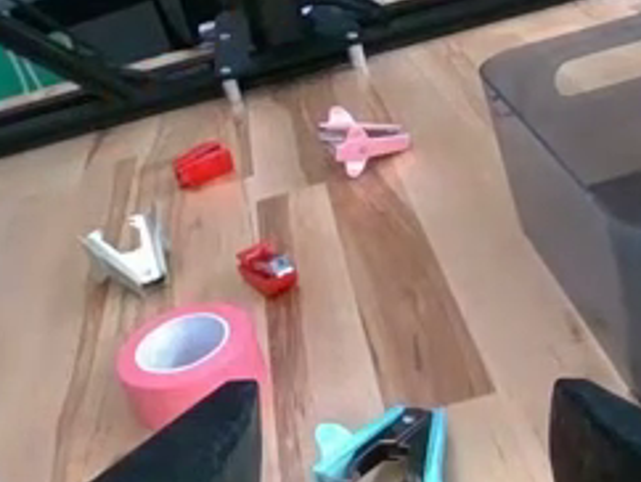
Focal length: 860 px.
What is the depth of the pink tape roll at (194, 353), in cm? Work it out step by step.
True span ≈ 6.0 cm
Edges: (122, 386), (256, 334)
Span in the image = √((256 - 122)² + (386 - 334)²) = 144 px
Depth = focal length × true span / span in the image = 860 × 6.0 / 144 = 35.8 cm
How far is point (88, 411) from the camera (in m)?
0.387
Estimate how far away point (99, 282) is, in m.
0.494
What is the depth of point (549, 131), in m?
0.433
